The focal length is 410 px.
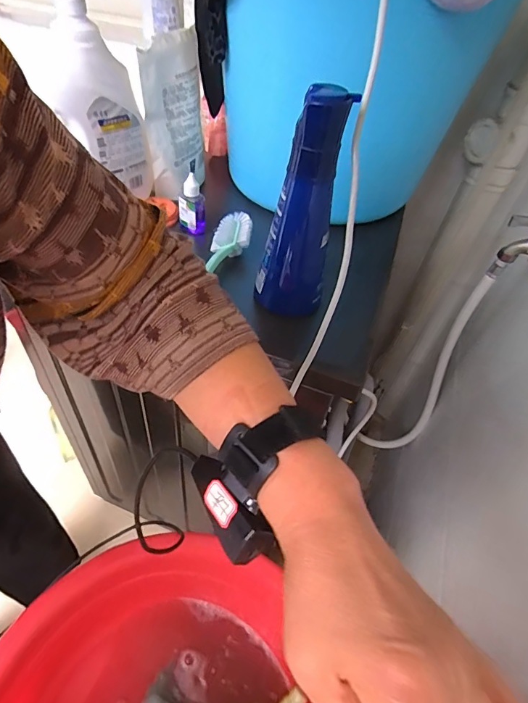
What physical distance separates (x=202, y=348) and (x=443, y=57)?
493 millimetres

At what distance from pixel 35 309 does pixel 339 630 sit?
0.293 meters

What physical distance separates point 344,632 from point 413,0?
563mm

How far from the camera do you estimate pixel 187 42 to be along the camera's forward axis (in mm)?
557

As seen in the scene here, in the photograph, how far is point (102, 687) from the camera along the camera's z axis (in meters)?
0.541

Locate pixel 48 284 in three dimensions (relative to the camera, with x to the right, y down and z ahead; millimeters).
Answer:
(-152, -47, 277)

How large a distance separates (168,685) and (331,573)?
0.525 metres

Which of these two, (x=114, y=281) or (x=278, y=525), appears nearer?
(x=278, y=525)

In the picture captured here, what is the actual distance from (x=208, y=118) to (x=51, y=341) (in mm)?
606

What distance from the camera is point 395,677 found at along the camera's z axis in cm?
16.8

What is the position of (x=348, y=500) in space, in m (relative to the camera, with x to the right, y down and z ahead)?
(0.045, 0.081, 0.233)

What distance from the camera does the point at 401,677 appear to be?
16.8 centimetres

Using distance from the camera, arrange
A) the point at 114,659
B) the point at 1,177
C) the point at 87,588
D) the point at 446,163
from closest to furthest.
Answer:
the point at 1,177
the point at 87,588
the point at 114,659
the point at 446,163

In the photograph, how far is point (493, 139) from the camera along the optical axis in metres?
0.669

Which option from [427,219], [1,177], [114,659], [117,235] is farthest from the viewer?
[427,219]

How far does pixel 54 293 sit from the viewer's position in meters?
0.279

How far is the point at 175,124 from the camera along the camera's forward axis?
23.23 inches

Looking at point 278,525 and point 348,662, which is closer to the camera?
point 348,662

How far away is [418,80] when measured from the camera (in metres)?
0.559

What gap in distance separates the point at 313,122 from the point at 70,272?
0.259 meters

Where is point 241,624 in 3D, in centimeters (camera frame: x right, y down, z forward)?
(-3.6, 39.5, 60.7)

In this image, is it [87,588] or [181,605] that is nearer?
[87,588]

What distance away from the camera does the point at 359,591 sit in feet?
0.640
